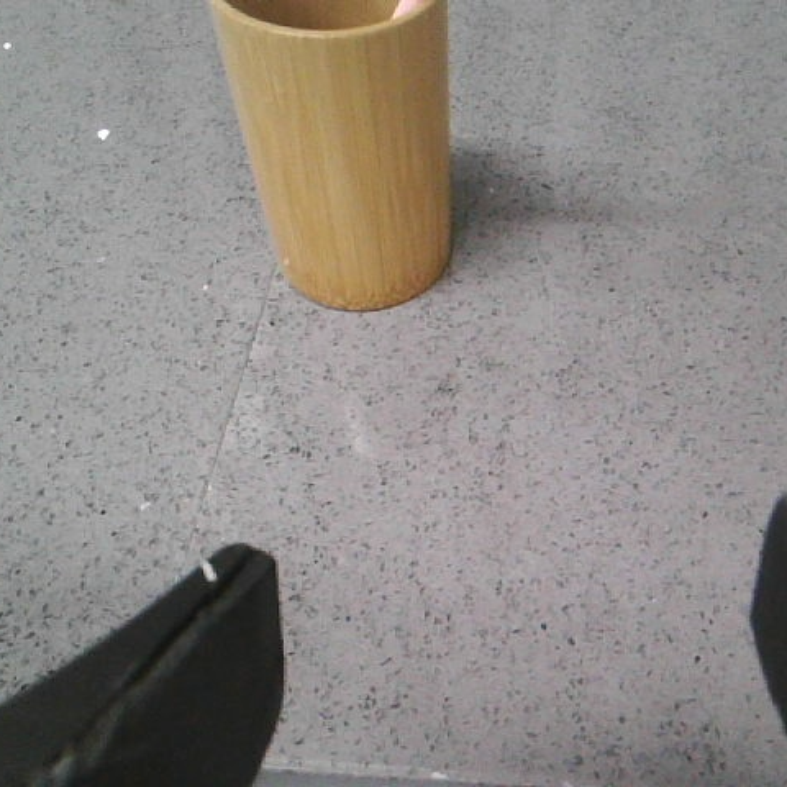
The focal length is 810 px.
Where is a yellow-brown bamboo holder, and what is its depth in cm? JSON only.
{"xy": [340, 82], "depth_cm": 26.3}
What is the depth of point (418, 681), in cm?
26.3
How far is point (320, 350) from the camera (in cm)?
34.3
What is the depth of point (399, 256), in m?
0.334
